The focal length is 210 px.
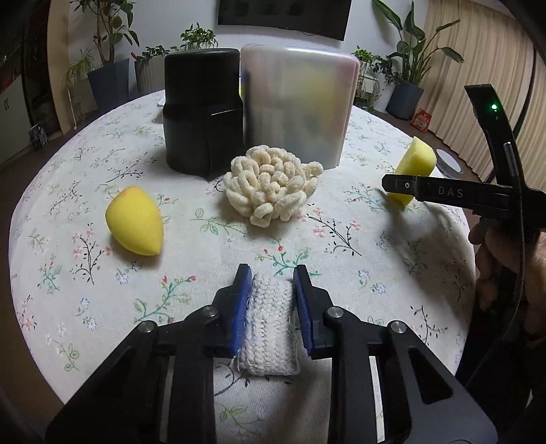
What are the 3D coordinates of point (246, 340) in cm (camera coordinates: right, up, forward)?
(-1.2, -5.6, 8.6)

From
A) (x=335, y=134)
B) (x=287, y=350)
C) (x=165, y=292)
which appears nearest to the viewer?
(x=287, y=350)

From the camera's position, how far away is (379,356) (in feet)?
0.20

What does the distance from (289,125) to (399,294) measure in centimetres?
16.4

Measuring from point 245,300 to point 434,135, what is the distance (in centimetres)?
326.9

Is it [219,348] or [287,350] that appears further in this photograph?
[287,350]

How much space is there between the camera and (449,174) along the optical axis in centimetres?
77.5

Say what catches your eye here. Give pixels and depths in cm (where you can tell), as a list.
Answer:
- frosted plastic container [297,102]: 15.8 cm
- yellow teardrop sponge [135,220]: 10.9 cm
- floral tablecloth [85,290]
- black cylinder [201,113]: 15.1 cm
- cream looped scrubber [271,183]: 13.8 cm

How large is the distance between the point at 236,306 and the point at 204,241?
0.07 m

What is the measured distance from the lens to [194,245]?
0.453ft

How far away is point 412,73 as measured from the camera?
1689mm

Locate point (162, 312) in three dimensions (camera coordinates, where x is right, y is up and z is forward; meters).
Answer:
(-0.064, -0.056, 0.104)

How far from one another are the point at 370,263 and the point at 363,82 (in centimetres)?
240.4

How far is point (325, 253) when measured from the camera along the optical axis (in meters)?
0.15

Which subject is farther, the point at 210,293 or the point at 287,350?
the point at 210,293

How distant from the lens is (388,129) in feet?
1.18

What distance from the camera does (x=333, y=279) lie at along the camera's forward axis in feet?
0.43

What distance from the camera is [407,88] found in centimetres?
176.0
